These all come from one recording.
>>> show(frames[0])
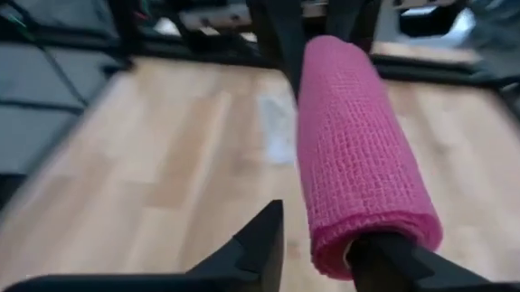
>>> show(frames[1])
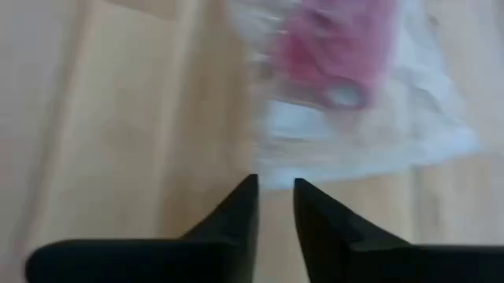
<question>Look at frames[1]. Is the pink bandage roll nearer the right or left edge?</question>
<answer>right</answer>
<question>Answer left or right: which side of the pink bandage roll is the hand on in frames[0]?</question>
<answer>left</answer>
